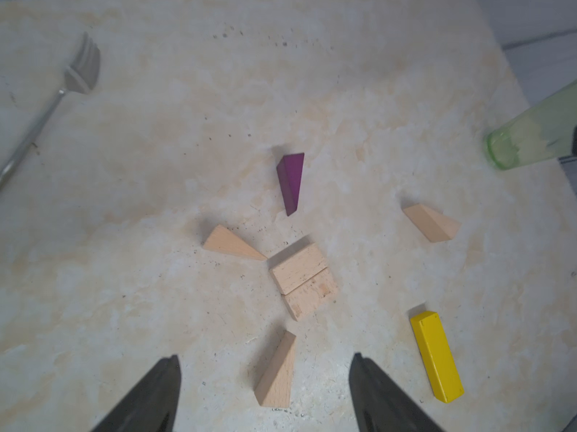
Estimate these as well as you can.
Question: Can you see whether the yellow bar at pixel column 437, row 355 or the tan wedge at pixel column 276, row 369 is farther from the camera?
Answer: the yellow bar

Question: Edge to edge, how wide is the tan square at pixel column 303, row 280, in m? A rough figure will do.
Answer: 0.03 meters

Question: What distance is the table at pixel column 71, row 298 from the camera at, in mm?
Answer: 220 millimeters

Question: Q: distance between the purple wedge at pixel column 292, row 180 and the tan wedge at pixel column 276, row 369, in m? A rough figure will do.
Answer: 0.17 meters

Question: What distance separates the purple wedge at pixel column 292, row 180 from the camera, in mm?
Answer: 257 millimeters

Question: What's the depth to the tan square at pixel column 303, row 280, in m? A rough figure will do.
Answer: 0.26 meters

